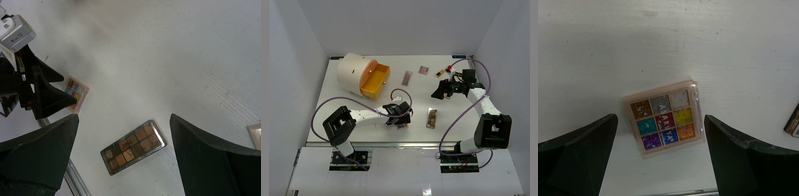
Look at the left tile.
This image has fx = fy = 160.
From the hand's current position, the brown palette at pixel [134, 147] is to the right.
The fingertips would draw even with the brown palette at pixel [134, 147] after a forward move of 38 millimeters.
